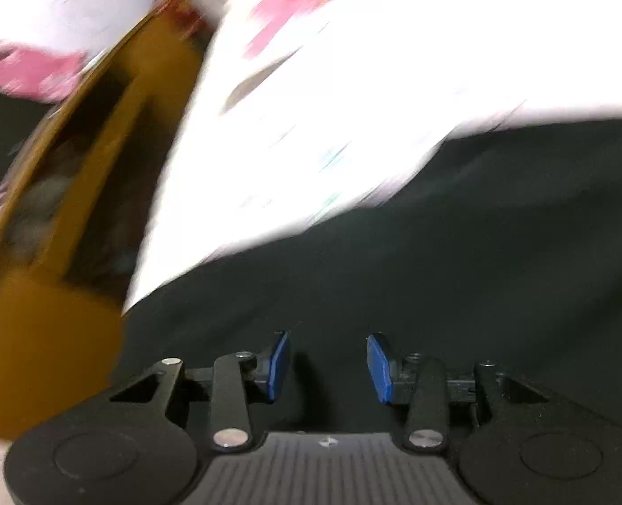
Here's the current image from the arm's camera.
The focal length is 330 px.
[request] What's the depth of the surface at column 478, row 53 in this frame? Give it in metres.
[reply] 0.228 metres
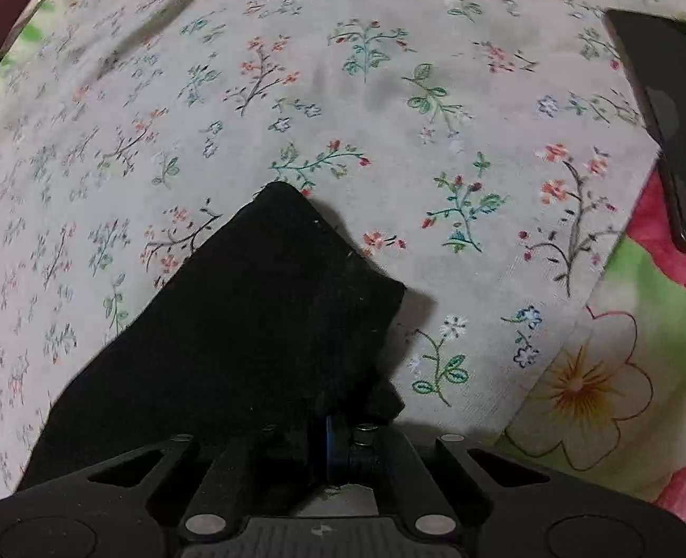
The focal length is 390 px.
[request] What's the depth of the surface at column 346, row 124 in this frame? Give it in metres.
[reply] 0.177 metres
